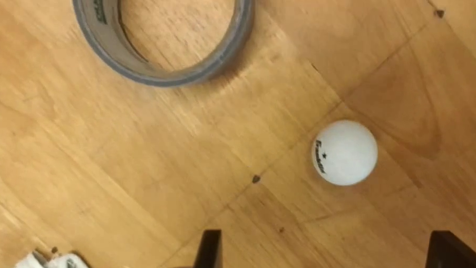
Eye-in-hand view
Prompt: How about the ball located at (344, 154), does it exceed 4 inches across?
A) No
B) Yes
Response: A)

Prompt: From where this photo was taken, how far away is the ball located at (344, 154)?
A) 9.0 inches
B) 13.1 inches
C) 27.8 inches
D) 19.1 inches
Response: A)

